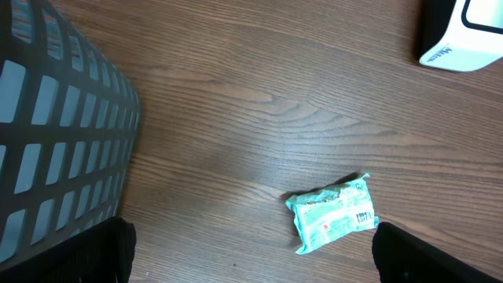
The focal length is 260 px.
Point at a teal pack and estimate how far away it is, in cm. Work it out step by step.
Position in the image: (334, 209)
Endpoints: (296, 225), (372, 202)
Size in pixels = sqrt((372 - 296)^2 + (225 - 202)^2) = 79 px
Actual size ≈ 10.7 cm
Depth = focal length * actual size / size in pixels = 260 * 10.7 / 79 = 35.2 cm
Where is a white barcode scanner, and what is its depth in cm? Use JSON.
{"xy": [461, 46], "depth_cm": 30.9}
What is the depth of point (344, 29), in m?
0.360
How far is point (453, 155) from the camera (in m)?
0.369
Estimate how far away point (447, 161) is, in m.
0.369
